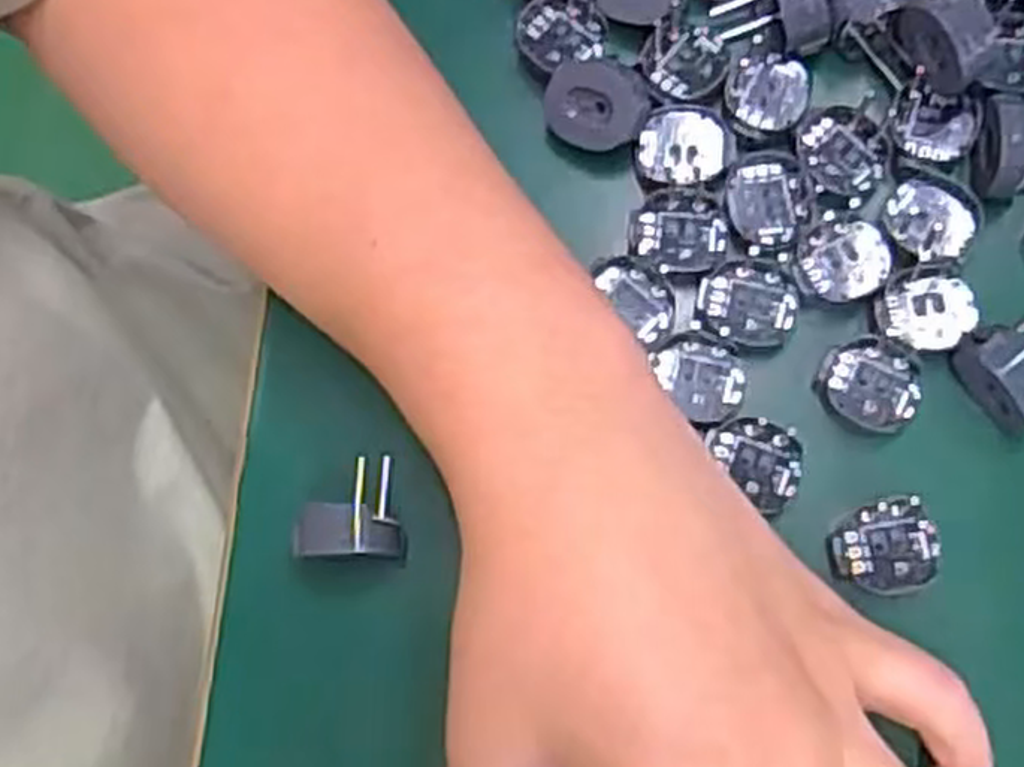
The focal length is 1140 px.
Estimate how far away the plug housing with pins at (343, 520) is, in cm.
31.8
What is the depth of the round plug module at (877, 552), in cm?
31.3
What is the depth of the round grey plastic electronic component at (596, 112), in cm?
33.7
